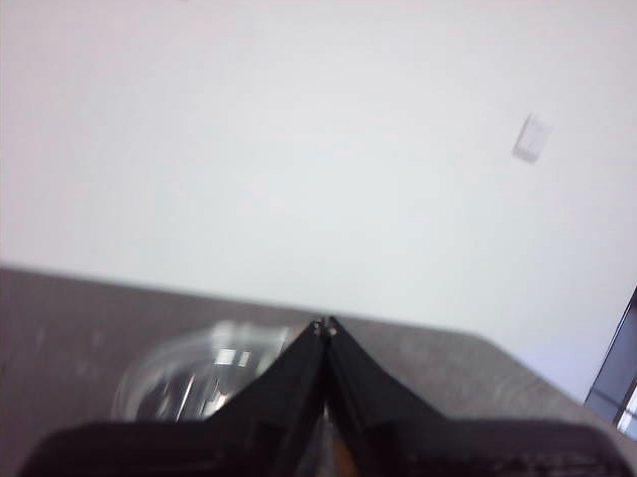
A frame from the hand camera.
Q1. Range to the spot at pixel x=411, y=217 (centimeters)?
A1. It's roughly 103.3 centimeters from the lens.

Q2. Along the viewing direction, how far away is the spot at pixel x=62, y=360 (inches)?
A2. Roughly 21.3 inches.

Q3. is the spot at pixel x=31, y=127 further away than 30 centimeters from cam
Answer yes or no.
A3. Yes

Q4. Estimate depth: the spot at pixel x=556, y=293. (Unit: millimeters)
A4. Approximately 1320 millimeters.

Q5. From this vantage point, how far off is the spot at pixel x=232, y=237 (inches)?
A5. The spot at pixel x=232, y=237 sits about 34.4 inches away.

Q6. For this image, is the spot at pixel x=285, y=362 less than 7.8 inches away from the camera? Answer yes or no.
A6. Yes

